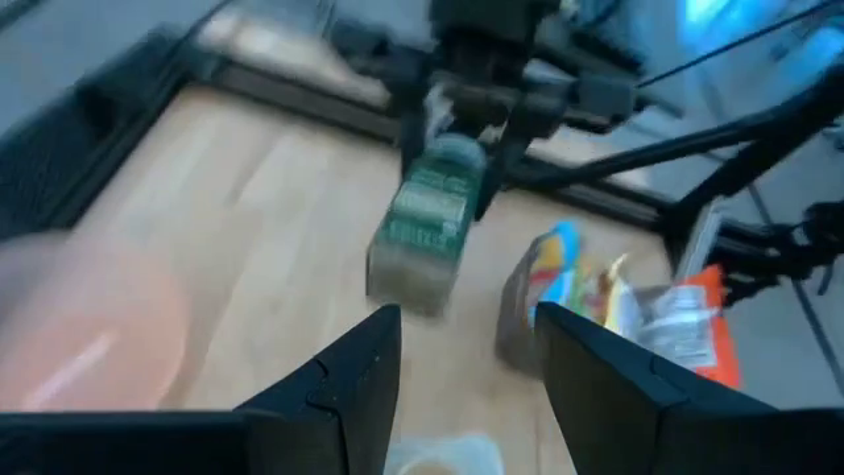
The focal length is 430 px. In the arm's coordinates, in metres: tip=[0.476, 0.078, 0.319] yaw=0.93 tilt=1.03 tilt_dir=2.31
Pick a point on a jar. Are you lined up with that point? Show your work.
Jar: pixel (422, 231)
Where the gripper would land if it went straight down: below the picture
Gap right in the picture ≈ 0.007 m
Gap up in the picture ≈ 0.076 m
Picture right, in the arm's axes = (cos(yaw), sin(yaw)) = (cos(0.93), sin(0.93)) = (0.598, 0.802)
Picture up, in the arm's axes = (-sin(yaw), cos(yaw)) = (-0.802, 0.598)
Move = gap right · picture right + gap up · picture up = 0.007 · (0.598, 0.802) + 0.076 · (-0.802, 0.598) = (-0.057, 0.051) m
Target = tip + move = (0.476, 0.078) + (-0.057, 0.051) = (0.419, 0.129) m
Length of the move = √((-0.057)² + 0.051²) = 0.076 m
Lined up (within 0.02 m)? 0.076 ≥ 0.02, so no
